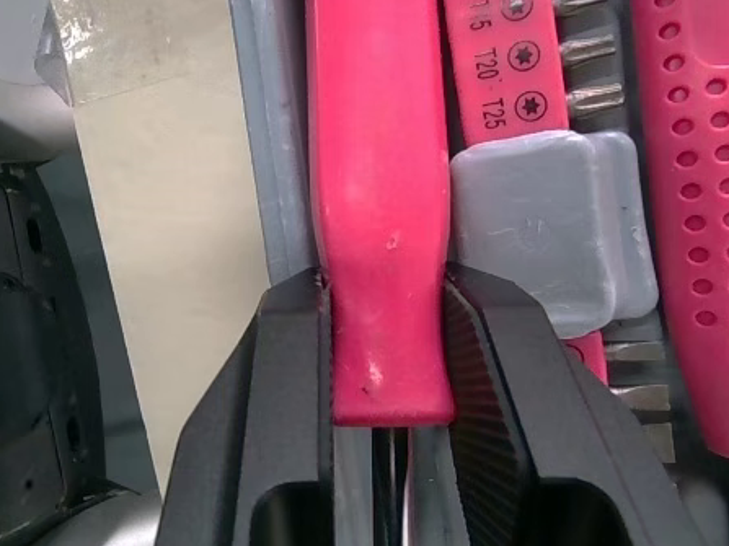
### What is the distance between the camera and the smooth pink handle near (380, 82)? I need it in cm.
8.9cm

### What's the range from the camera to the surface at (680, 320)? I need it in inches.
3.8in

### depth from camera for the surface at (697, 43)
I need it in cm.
8.9cm

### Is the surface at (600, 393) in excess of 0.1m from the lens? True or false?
False

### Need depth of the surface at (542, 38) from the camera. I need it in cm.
9.4cm

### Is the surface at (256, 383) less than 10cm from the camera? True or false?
True

